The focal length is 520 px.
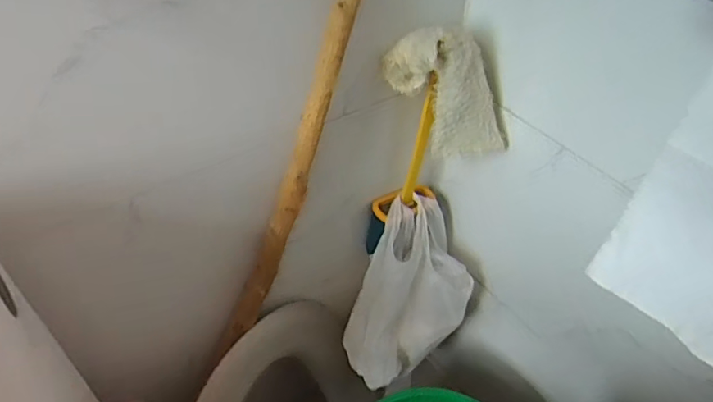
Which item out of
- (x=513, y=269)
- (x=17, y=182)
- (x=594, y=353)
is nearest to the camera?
(x=17, y=182)

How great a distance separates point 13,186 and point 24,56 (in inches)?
4.33

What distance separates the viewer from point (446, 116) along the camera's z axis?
23.21 inches

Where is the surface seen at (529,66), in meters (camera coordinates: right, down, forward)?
(0.213, -0.165, 0.642)

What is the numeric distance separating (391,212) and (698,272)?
39.8cm

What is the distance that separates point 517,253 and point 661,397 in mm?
243

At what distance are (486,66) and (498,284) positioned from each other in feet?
1.139

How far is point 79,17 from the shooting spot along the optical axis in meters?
0.374

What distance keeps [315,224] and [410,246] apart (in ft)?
0.499

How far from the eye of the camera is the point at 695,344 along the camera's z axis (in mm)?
403

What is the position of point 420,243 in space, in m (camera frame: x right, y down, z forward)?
(0.091, 0.060, 0.744)

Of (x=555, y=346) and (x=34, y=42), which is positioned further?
(x=555, y=346)

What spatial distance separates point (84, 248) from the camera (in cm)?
49.0

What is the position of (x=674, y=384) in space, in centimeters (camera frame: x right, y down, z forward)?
(36.5, 21.0, 59.7)

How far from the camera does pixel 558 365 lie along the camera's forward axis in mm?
751

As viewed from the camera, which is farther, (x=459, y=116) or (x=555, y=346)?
(x=555, y=346)

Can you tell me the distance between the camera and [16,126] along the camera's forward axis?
384 millimetres

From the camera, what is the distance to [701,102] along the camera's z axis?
354 millimetres

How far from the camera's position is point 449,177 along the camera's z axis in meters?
0.781

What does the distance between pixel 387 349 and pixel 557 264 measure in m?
0.267

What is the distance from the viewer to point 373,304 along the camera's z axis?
74.4 cm

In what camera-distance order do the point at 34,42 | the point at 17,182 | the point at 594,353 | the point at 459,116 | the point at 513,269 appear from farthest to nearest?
1. the point at 513,269
2. the point at 594,353
3. the point at 459,116
4. the point at 17,182
5. the point at 34,42

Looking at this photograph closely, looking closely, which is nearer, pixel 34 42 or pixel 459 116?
pixel 34 42
